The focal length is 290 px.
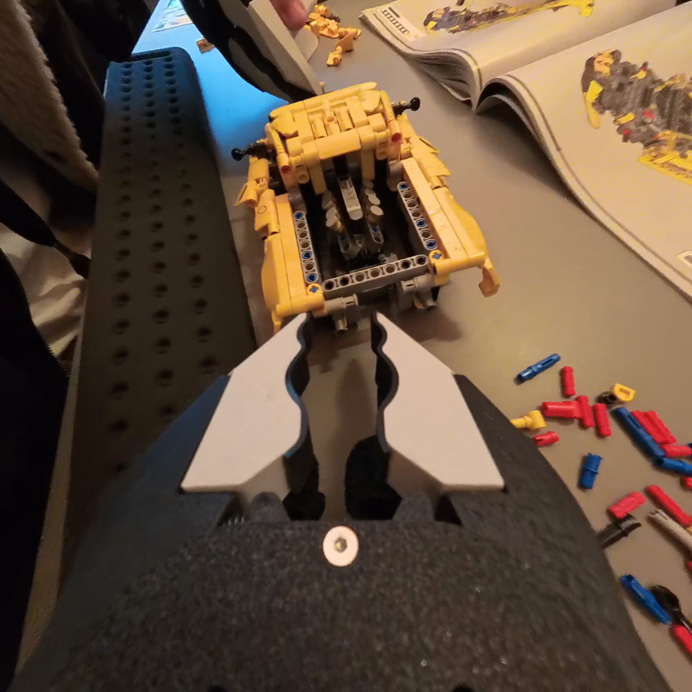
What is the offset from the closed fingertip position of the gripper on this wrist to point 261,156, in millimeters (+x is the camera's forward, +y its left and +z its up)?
(37, 54, 108)

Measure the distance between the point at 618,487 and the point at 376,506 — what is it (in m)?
0.110

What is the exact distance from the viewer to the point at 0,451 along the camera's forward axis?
15.8 centimetres

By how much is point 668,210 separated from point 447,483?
0.827ft

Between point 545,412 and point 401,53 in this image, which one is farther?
point 401,53

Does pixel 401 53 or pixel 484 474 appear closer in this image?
pixel 484 474

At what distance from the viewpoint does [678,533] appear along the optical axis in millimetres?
118

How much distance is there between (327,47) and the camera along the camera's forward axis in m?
0.355

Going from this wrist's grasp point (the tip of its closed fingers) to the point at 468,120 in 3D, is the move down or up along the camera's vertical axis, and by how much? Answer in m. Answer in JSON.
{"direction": "up", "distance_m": 0.184}

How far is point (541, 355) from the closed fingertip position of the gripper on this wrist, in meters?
0.112

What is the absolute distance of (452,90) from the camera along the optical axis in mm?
275

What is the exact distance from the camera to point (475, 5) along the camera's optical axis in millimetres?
336

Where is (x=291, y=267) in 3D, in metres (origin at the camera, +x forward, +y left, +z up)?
(0.156, 0.029, 0.042)

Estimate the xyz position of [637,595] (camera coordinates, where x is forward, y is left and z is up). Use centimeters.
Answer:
(11.3, -11.4, -9.7)

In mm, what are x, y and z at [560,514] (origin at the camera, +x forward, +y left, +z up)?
(58, -43, -33)

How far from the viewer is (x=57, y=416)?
19.6 centimetres

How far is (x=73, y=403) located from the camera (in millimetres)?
187

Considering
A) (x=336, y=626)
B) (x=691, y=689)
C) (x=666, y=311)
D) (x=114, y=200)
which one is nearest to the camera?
(x=336, y=626)

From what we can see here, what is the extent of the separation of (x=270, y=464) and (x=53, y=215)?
37.3 centimetres

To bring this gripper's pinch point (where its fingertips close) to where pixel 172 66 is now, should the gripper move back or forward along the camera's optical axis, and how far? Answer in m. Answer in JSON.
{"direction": "forward", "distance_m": 0.193}

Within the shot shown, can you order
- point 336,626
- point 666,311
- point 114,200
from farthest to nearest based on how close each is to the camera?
point 114,200, point 666,311, point 336,626

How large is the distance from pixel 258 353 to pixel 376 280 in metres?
0.077

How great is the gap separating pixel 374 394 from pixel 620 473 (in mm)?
119

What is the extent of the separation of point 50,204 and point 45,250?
0.071 meters

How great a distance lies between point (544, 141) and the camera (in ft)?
0.681

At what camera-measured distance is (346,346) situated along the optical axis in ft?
0.594

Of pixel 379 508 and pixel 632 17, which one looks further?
pixel 632 17
